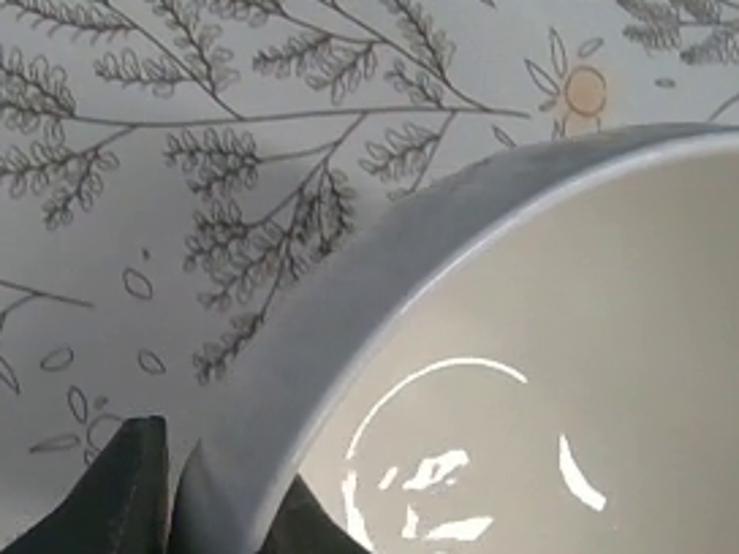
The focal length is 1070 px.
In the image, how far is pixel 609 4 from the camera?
9.51 inches

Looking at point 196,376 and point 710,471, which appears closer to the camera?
point 710,471

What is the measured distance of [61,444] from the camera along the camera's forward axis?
19.4 cm

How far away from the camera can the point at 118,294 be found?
0.645 feet

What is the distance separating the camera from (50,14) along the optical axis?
18.8cm

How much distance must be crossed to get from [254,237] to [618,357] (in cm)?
7.2

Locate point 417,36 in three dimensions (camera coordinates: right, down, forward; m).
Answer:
(0.009, -0.048, 0.221)

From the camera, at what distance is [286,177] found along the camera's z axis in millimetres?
211

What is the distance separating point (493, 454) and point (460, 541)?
0.053ft

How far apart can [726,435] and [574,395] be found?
24 millimetres

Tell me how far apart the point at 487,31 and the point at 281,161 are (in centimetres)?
5.3

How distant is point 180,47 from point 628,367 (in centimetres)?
9.8

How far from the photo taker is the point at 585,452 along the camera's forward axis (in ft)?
0.616

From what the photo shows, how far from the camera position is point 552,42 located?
236mm

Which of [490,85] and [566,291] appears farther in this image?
[490,85]

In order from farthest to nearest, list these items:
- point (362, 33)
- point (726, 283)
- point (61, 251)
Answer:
1. point (362, 33)
2. point (61, 251)
3. point (726, 283)

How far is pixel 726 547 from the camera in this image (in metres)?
0.179

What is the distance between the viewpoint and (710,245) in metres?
0.158

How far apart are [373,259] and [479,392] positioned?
0.256 ft

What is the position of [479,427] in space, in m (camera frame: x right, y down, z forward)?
(0.018, 0.026, 0.186)

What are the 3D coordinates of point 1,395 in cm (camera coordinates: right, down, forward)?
(-6.7, 2.2, 18.8)

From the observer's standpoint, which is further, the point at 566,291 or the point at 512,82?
the point at 512,82

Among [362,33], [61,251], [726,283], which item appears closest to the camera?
[726,283]
